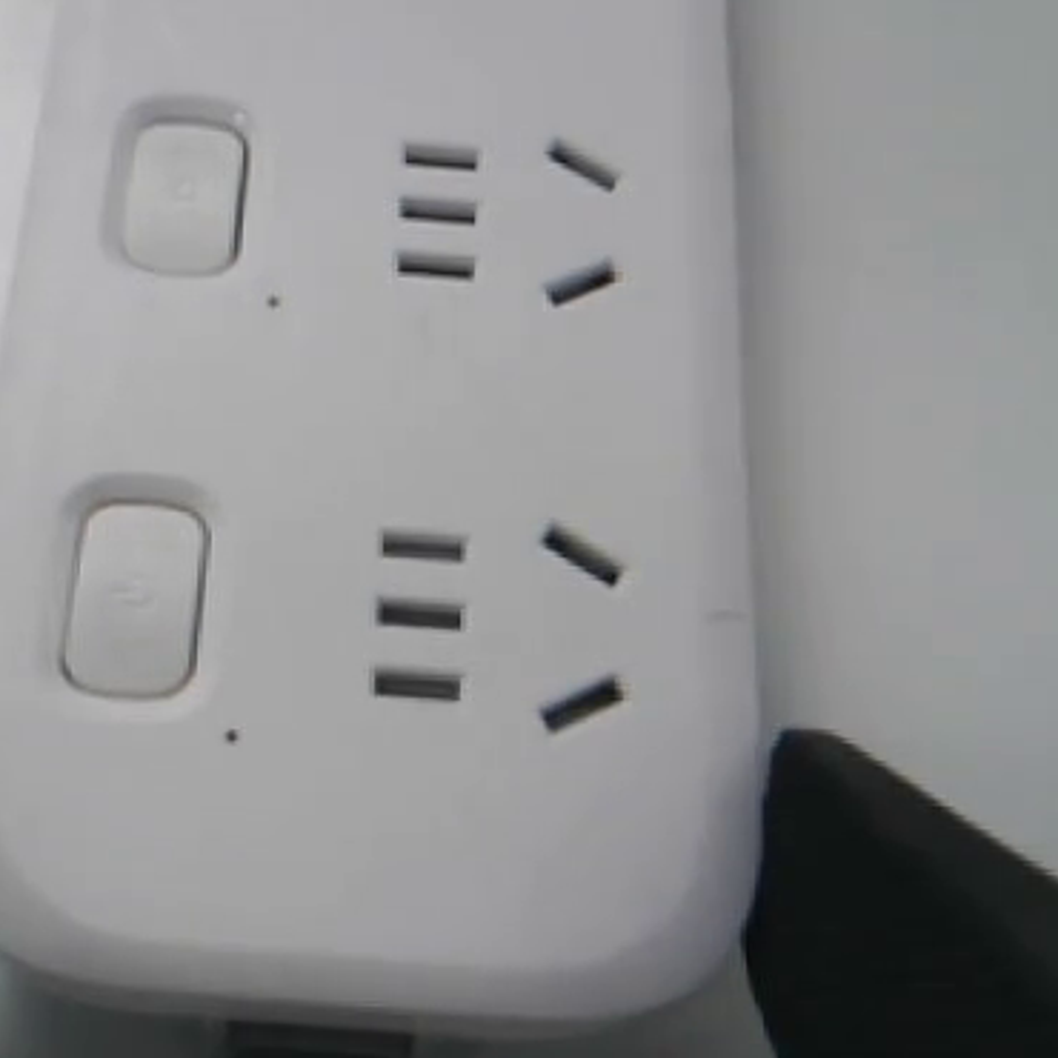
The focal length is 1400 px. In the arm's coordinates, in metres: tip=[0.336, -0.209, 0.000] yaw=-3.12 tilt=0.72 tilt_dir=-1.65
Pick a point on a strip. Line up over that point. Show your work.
Strip: pixel (370, 473)
Going straight down, the gripper lands at: (351, 898)
Gap right in the image: about -0.001 m
Gap up in the image: about 0.030 m
Image right, in the arm's axes = (cos(yaw), sin(yaw)) = (cos(-3.12), sin(-3.12)) = (-1.000, -0.022)
Image up, in the arm's axes = (-sin(yaw), cos(yaw)) = (0.022, -1.000)
Move = gap right * image right + gap up * image up = -0.001 * (-1.000, -0.022) + 0.030 * (0.022, -1.000) = (0.002, -0.030) m
New position = tip + move = (0.336, -0.209) + (0.002, -0.030) = (0.338, -0.239) m
Distance to move = sqrt(0.002^2 + (-0.030)^2) = 0.030 m
Lined up already (within 0.02 m)? 0.030 >= 0.02, so no
